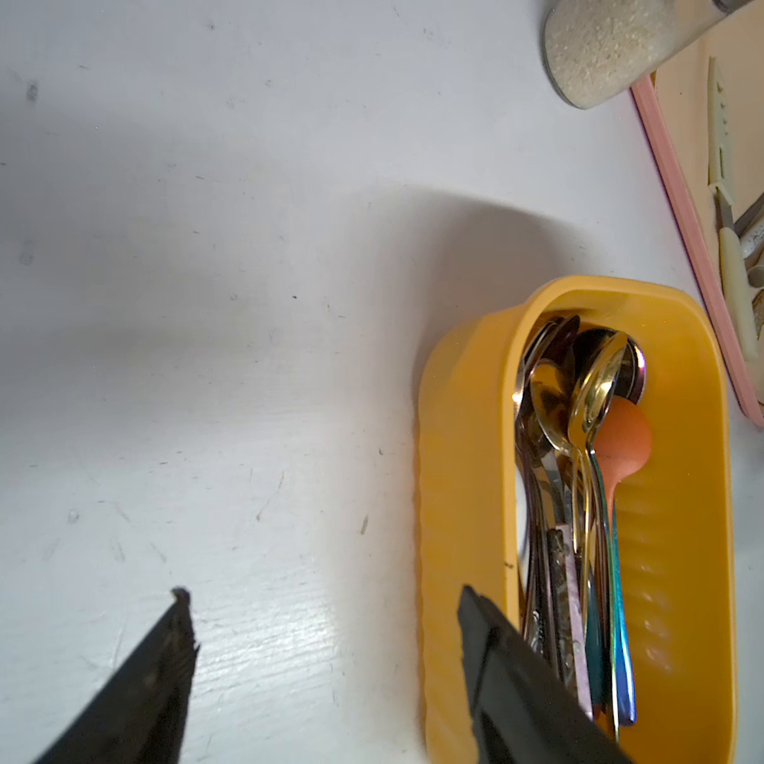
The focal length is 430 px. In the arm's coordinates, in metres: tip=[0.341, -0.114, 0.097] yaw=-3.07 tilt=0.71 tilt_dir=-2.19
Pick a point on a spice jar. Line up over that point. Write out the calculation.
Spice jar: pixel (608, 41)
Where the gripper would land: (227, 523)
Error right in the image: about 0.194 m
Error up in the image: about 0.228 m
Image right, in the arm's axes = (cos(yaw), sin(yaw)) = (cos(-3.07), sin(-3.07)) = (-0.997, -0.072)
Image up, in the arm's axes = (-sin(yaw), cos(yaw)) = (0.072, -0.997)
Move = error right * image right + error up * image up = 0.194 * (-0.997, -0.072) + 0.228 * (0.072, -0.997) = (-0.177, -0.241) m
Target = tip + move = (0.341, -0.114) + (-0.177, -0.241) = (0.164, -0.355) m
Length of the move = sqrt((-0.177)^2 + (-0.241)^2) = 0.299 m
Lined up to begin with (within 0.02 m)? 0.299 >= 0.02, so no
